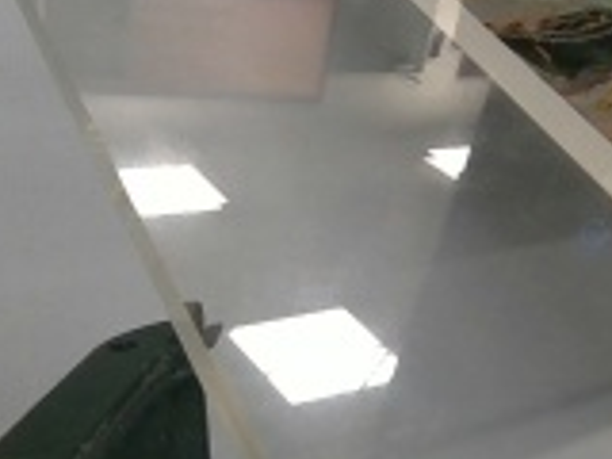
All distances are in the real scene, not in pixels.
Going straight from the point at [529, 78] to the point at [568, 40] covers 1.0 inches.
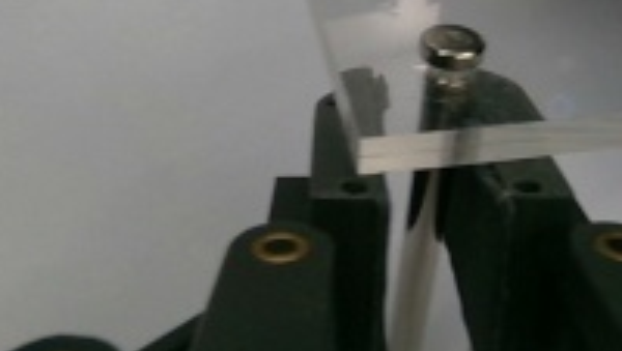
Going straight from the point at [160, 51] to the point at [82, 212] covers 1.9 inches.
